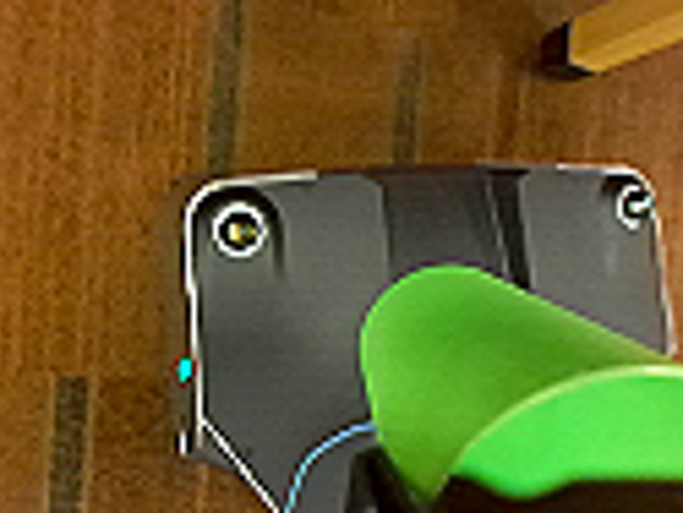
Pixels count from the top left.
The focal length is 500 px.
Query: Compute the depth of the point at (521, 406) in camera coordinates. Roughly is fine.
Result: Close to 11 cm.
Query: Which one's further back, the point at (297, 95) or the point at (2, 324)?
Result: The point at (297, 95) is further away.
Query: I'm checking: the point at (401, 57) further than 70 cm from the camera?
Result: Yes.
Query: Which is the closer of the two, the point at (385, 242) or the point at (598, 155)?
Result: That would be the point at (385, 242).
